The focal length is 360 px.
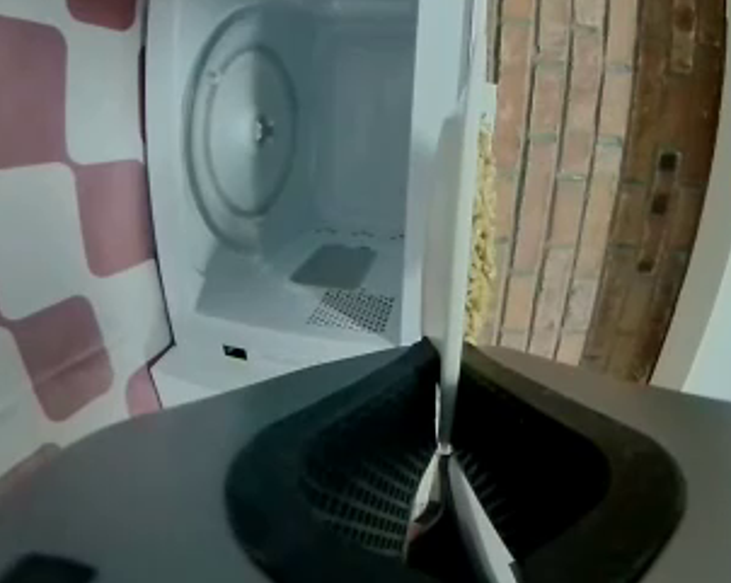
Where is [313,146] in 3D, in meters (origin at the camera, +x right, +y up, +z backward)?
(-0.073, 0.184, -0.453)

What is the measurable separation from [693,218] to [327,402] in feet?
2.305

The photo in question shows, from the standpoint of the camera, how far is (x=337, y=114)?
434 mm

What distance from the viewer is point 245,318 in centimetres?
30.5

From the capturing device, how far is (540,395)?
0.080 meters

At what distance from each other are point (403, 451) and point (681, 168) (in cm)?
64.9

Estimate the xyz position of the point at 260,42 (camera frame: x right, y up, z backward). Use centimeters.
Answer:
(-11.4, 23.2, -30.0)

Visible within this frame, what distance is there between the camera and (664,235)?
50.7 cm

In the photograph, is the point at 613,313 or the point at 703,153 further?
the point at 613,313

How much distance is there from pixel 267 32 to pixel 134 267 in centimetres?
25.1

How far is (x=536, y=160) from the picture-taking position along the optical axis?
50.2 centimetres

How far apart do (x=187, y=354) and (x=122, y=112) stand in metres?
0.199

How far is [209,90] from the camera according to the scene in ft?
0.864

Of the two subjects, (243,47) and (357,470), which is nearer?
(357,470)

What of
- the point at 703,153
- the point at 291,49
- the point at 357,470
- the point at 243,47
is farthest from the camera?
the point at 703,153

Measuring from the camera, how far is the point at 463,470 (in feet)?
0.381

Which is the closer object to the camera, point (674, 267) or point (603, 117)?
point (603, 117)

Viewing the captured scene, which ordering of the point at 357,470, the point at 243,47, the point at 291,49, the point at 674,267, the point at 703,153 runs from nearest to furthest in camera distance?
1. the point at 357,470
2. the point at 243,47
3. the point at 291,49
4. the point at 703,153
5. the point at 674,267

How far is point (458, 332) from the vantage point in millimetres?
105

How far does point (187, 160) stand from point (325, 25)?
0.261m

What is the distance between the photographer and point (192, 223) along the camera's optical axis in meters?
0.300

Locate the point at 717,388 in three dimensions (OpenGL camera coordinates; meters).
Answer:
(0.576, -0.222, -0.484)

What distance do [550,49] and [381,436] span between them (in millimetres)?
567
